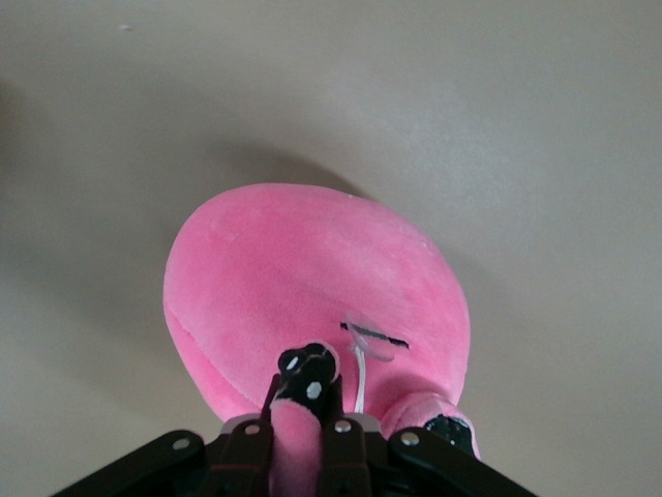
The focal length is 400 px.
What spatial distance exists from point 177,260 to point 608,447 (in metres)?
0.453

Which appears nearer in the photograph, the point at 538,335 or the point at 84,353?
the point at 538,335

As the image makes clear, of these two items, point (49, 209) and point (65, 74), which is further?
point (49, 209)

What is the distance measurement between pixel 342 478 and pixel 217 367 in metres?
0.103

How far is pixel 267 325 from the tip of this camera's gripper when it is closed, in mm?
34

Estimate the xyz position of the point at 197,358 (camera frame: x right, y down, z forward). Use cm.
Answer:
(-6.4, 5.1, 18.6)

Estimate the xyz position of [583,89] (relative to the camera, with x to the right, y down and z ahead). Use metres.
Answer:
(0.197, -0.126, 0.311)

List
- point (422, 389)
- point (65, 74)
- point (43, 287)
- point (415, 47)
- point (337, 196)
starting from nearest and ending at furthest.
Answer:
point (422, 389)
point (337, 196)
point (415, 47)
point (65, 74)
point (43, 287)

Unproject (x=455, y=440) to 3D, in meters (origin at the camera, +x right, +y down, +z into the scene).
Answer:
(0.042, 0.065, 0.136)

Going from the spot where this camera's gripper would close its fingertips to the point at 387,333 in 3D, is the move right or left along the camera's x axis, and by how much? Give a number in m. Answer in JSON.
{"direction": "right", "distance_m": 0.034}

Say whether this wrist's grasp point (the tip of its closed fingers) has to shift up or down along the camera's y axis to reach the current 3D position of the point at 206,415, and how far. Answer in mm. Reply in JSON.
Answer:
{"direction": "down", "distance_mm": 115}

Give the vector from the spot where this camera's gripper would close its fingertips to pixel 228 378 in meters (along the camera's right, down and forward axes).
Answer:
(-0.034, -0.005, 0.007)

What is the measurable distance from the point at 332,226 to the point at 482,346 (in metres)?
0.246

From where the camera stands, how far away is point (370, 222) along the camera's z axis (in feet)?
0.708

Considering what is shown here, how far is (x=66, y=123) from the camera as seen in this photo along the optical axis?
343mm

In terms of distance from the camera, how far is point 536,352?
37.7 cm

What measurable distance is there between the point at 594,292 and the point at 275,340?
0.319 metres

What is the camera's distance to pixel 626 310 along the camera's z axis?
0.360 m

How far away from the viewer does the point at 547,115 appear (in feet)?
1.044

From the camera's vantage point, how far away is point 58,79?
33.3cm

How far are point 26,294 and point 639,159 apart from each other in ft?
1.872

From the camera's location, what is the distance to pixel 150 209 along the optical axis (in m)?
0.361

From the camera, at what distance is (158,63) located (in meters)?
0.325

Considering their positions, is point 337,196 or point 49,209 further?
point 49,209

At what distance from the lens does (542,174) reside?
331mm

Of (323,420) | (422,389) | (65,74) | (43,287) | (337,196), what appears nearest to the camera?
(323,420)
